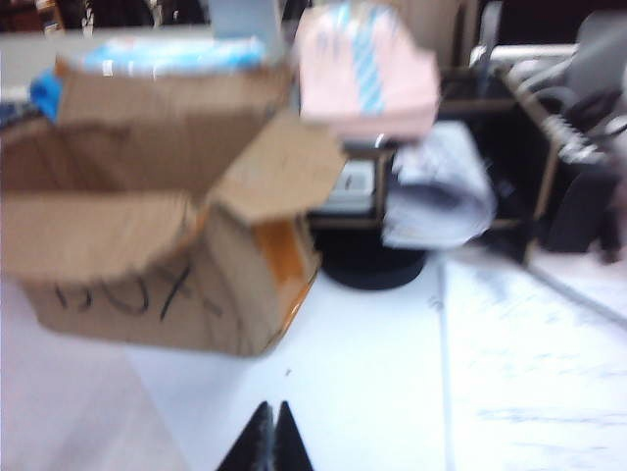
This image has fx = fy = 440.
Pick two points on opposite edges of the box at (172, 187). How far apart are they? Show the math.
True size ≈ 20.4 cm
Edge pixels: (172, 79), (174, 345)
Size in the image = √((174 − 172)² + (345 − 79)²) = 266 px
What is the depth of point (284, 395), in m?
0.293
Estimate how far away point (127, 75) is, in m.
0.363
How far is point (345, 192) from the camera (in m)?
0.384
